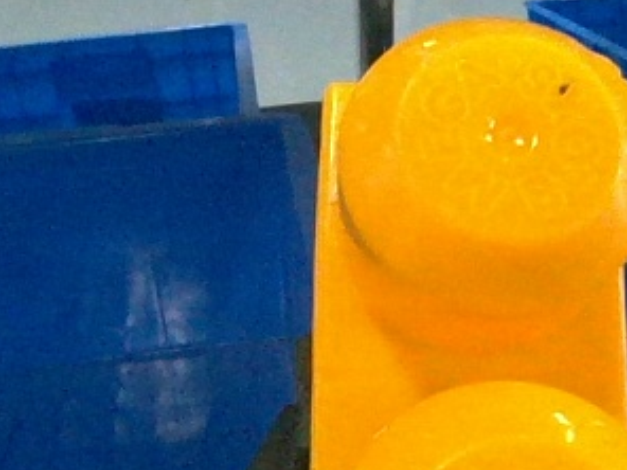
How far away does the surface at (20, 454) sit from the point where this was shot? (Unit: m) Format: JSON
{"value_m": 0.536}

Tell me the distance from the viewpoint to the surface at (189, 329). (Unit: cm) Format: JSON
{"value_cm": 60.3}

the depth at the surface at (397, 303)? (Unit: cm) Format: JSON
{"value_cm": 7.6}

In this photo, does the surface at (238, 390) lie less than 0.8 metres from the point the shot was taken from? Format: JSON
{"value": true}

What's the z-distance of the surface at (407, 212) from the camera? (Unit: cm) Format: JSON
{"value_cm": 6.6}

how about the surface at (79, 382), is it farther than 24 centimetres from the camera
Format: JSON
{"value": true}

